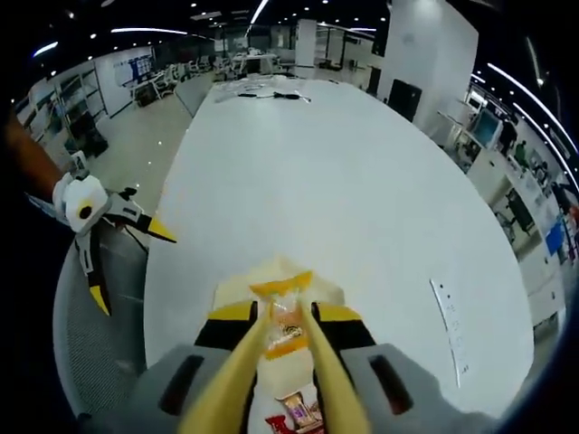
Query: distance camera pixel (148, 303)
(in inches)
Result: 10.4 inches.
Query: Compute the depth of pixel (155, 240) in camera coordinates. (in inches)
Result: 13.7 inches.
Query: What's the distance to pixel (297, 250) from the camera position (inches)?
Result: 13.8 inches.
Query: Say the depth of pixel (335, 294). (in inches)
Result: 10.9 inches.
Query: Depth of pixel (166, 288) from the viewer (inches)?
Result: 11.3 inches.
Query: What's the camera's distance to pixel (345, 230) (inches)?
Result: 15.0 inches.
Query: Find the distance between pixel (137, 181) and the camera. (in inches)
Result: 67.6 inches.
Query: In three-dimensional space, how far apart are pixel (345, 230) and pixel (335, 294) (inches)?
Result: 5.8 inches.
